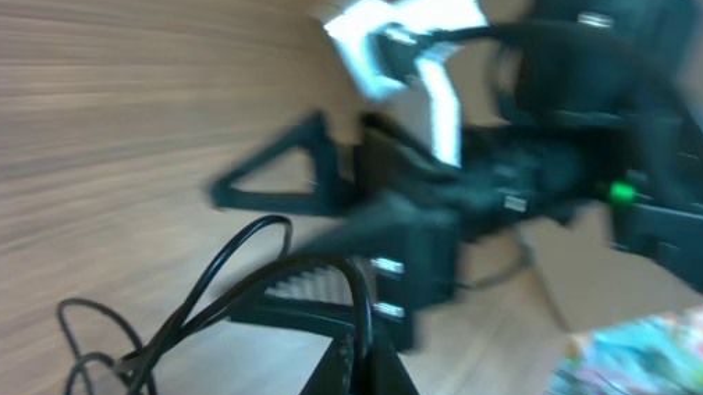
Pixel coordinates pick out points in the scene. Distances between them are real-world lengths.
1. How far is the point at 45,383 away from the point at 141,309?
0.076 m
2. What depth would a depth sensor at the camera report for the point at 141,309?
0.355 m
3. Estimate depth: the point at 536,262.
0.963 m
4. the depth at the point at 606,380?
2.321 m
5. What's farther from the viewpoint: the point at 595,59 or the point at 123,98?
the point at 123,98
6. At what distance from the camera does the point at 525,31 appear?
0.196 m
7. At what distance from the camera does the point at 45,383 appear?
0.296 m
